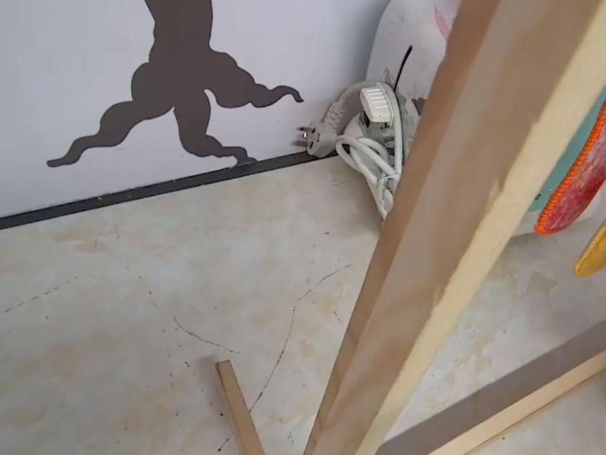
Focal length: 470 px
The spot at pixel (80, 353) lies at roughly 39.2 cm from the camera.
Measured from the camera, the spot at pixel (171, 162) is 53.5 cm away.
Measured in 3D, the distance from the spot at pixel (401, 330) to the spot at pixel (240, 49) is 43.3 cm.
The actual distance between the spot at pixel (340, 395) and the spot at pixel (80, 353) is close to 30.6 cm.
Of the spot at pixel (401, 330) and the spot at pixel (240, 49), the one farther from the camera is the spot at pixel (240, 49).
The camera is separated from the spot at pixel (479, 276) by 8.9 cm.
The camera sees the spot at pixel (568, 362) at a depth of 41.2 cm.
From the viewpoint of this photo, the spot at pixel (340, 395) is 14.7 cm away.
